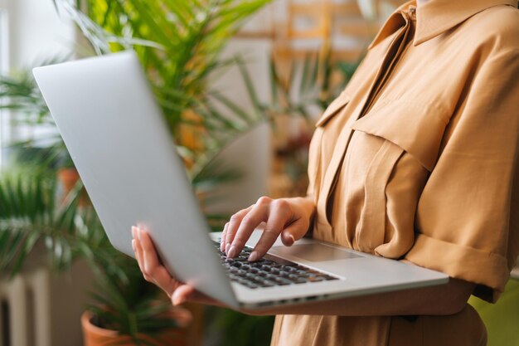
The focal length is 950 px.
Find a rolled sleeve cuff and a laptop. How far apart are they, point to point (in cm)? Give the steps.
Rolled sleeve cuff: pixel (462, 264), depth ≈ 87.4 cm
Laptop: pixel (170, 201), depth ≈ 79.6 cm
Gap across the image ≈ 26.8 cm
Depth gap = 87.4 - 79.6 = 7.8 cm
Straight-line distance = √(gap across the image² + depth gap²) = √(26.8² + 7.8²) = 27.9 cm
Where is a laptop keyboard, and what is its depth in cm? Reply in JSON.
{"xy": [268, 270], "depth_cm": 90.3}
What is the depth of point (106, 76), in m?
0.799
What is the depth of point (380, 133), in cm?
93.4
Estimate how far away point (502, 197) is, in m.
0.870
